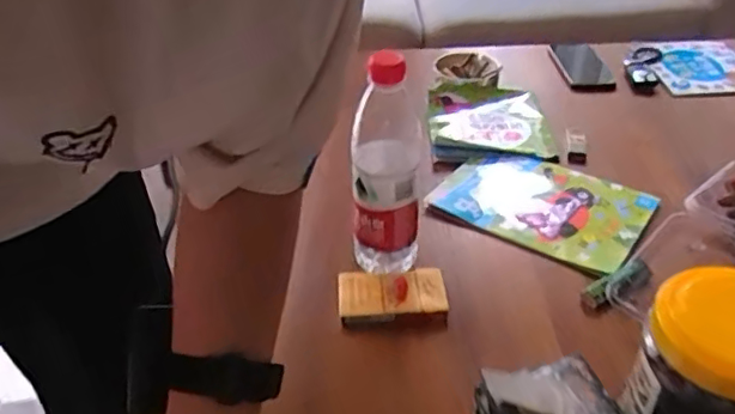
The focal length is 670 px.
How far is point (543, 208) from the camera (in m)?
0.721
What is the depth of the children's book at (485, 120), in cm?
85.8
